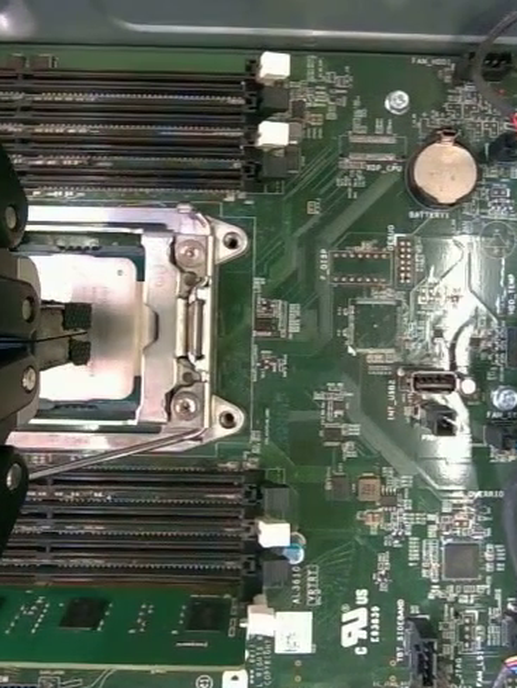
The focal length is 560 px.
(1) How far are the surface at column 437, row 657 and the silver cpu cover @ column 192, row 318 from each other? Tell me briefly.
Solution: My estimate is 131 mm.
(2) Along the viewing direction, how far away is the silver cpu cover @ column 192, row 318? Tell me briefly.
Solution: Its depth is about 170 mm.
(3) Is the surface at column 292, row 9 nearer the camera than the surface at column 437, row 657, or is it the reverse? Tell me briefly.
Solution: I'd say the surface at column 292, row 9.
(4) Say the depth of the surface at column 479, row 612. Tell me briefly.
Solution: It's roughly 179 mm from the lens.
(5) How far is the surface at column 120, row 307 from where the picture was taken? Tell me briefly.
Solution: The depth is 169 mm.
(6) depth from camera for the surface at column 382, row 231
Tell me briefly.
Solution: The camera is 174 mm from the surface at column 382, row 231.
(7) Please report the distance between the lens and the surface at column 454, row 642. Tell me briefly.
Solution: 180 mm or so.
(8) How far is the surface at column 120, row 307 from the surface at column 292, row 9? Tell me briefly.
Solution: My estimate is 101 mm.
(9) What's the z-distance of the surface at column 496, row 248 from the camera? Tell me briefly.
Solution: Its depth is about 174 mm.
